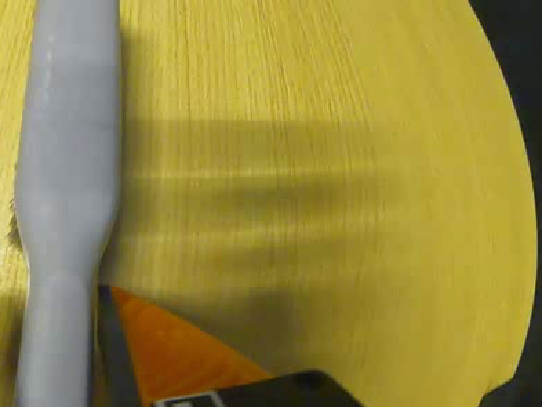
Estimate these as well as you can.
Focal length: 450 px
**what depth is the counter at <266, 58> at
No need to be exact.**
Approx. 23 centimeters.

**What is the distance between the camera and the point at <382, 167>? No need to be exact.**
Approx. 24 centimeters.

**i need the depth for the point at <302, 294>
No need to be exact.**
Approx. 20 centimeters.

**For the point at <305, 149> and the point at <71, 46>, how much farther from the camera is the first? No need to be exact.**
Approx. 10 centimeters.

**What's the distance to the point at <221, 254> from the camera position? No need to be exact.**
Approx. 18 centimeters.

